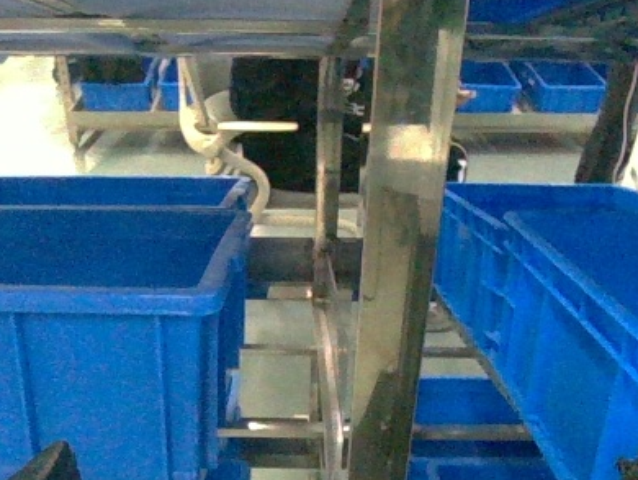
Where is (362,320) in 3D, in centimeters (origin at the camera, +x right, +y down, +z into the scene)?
(2.3, 4.4, 36.0)

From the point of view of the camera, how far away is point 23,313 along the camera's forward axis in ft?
1.461

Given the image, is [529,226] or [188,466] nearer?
[188,466]

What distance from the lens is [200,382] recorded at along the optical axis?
46.8 centimetres

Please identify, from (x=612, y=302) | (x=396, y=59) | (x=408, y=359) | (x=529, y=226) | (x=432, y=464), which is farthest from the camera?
(x=432, y=464)

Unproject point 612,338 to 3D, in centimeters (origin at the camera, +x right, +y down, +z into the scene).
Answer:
(19.6, 6.6, 44.2)

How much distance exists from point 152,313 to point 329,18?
0.298 m

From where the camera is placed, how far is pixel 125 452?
0.474 metres

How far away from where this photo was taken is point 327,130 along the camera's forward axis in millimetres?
1091

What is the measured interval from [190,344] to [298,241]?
2.367 feet

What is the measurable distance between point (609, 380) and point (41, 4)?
479 mm

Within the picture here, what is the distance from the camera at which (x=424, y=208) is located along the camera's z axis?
33.5cm

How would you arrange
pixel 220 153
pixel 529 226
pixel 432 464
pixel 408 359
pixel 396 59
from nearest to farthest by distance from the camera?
pixel 396 59, pixel 408 359, pixel 529 226, pixel 432 464, pixel 220 153

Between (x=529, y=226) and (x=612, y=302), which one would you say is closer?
(x=612, y=302)

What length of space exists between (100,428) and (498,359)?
418mm

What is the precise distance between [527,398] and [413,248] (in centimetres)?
32.4

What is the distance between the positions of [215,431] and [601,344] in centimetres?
29.1

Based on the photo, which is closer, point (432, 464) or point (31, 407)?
point (31, 407)

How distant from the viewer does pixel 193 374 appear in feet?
1.522

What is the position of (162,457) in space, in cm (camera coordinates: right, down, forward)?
(-11.6, 16.2, 47.4)

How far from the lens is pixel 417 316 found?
35.8 cm

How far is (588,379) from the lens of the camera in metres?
0.481

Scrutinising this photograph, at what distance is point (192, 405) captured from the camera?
472 millimetres
